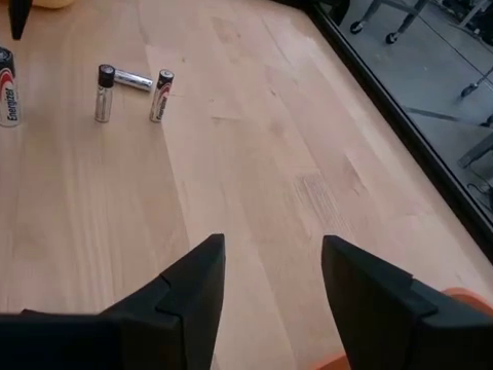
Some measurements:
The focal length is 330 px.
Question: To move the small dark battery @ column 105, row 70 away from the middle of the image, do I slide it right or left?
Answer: left

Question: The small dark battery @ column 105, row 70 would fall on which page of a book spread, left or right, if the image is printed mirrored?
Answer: right

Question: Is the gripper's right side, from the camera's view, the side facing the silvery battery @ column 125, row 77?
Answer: no

